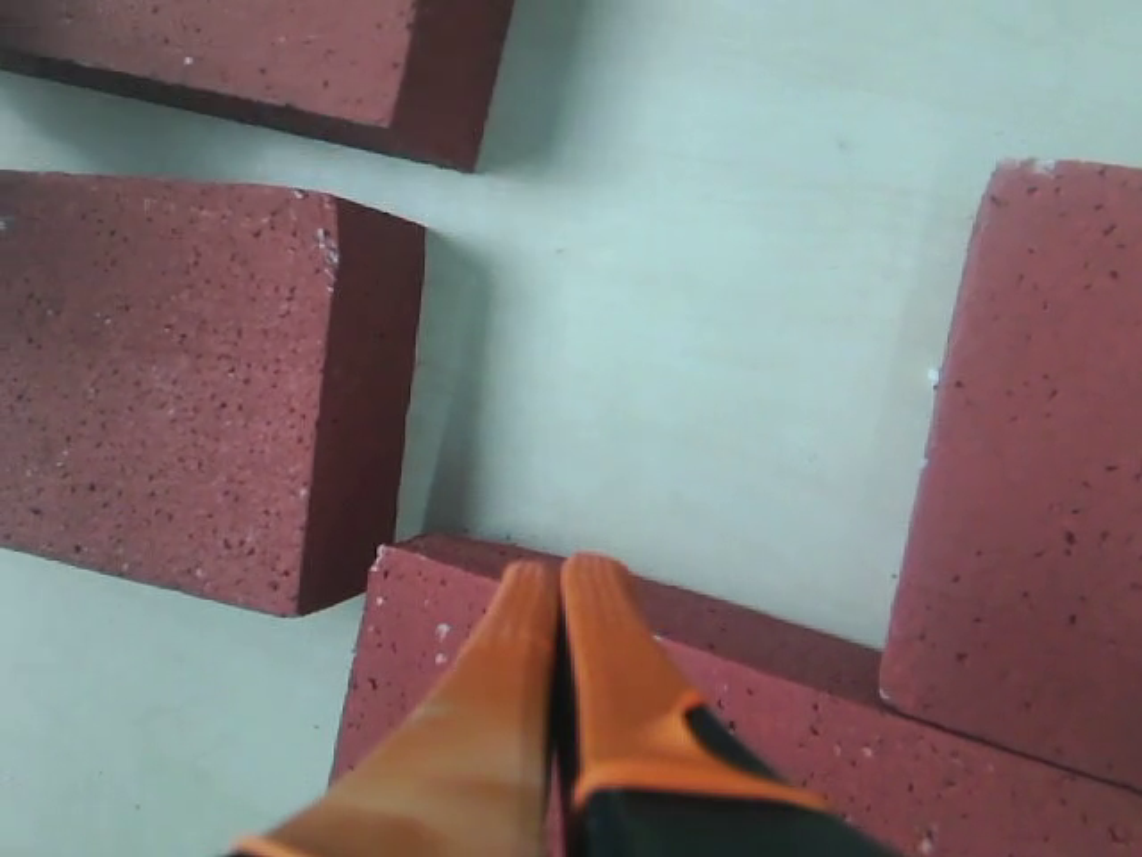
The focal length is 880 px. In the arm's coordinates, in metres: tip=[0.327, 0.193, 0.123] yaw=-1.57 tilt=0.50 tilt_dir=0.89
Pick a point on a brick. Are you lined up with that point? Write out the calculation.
Brick: pixel (207, 340)
Going straight down, the gripper lands at: (748, 488)
Gap right in the image ≈ -0.146 m
Gap up in the image ≈ 0.038 m
Image right, in the arm's axes = (cos(yaw), sin(yaw)) = (cos(-1.57), sin(-1.57)) = (0.001, -1.000)
Image up, in the arm's axes = (-sin(yaw), cos(yaw)) = (1.000, 0.001)
Move = gap right × image right + gap up × image up = -0.146 × (0.001, -1.000) + 0.038 × (1.000, 0.001) = (0.038, 0.146) m
Goal = tip + move = (0.327, 0.193) + (0.038, 0.146) = (0.365, 0.339) m
Distance to move = √(0.038² + 0.146²) = 0.151 m
Lined up (within 0.02 m)? 0.151 ≥ 0.02, so no
